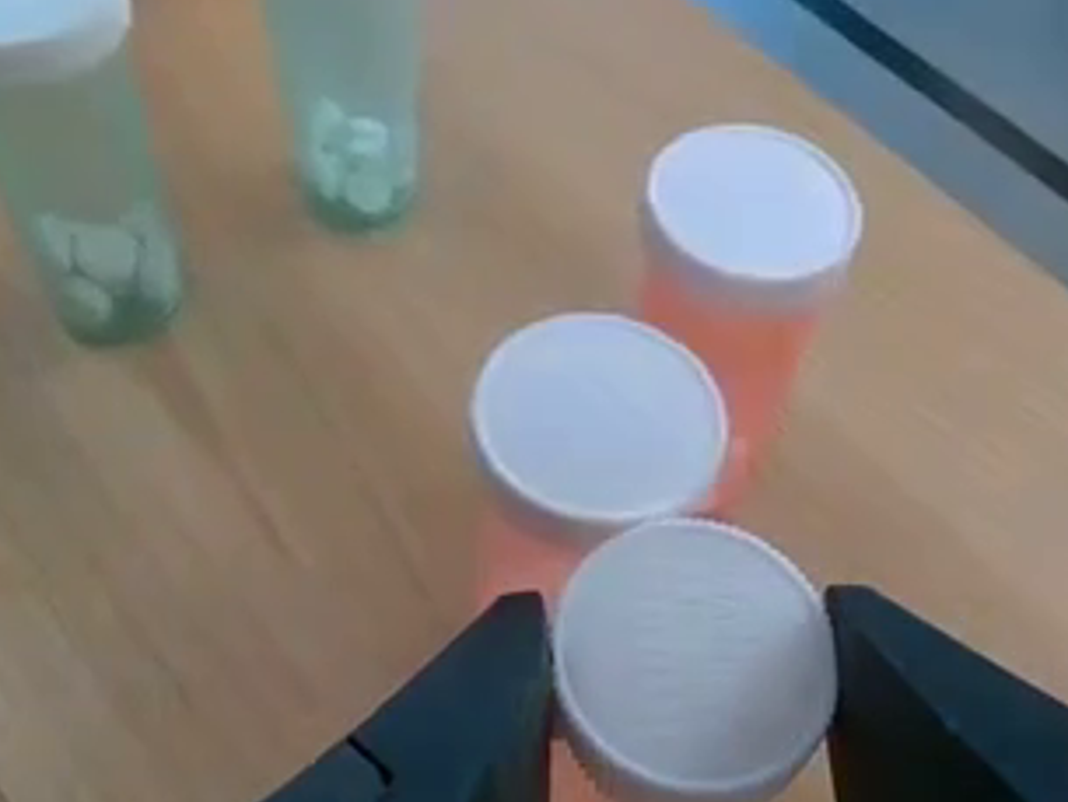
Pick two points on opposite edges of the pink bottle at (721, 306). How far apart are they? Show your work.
Real size: about 2.2 cm
Edges: (646, 273), (806, 344)
Apparent size = sqrt((806 - 646)^2 + (344 - 273)^2) = 175 px
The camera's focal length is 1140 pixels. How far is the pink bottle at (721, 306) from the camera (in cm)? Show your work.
Depth = focal length * real size / apparent size = 1140 * 2.2 / 175 = 14.3 cm
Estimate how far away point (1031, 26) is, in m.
2.011
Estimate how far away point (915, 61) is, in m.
1.924
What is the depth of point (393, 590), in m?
0.169
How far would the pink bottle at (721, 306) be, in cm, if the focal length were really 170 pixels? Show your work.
Depth = focal length * real size / apparent size = 170 * 2.2 / 175 = 2.1 cm
